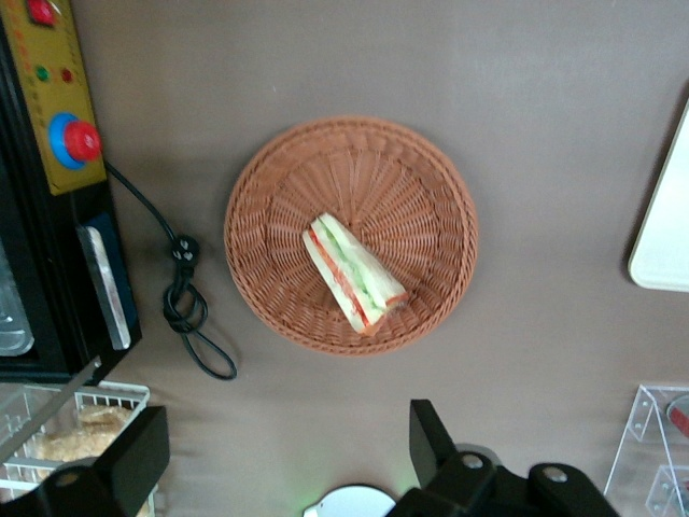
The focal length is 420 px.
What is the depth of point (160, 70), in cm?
47.4
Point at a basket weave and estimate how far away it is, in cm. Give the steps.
Pixel: (367, 171)
Edge pixels: (224, 235), (477, 235)
Span in pixels = 477 - 224 = 253 px
Physical span: about 29.1 cm
Distance from the camera = focal length * physical span / span in pixels = 420 * 29.1 / 253 = 48.3 cm
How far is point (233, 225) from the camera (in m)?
0.481
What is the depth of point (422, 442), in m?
0.130
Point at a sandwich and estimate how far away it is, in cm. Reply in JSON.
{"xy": [364, 290], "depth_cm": 44.4}
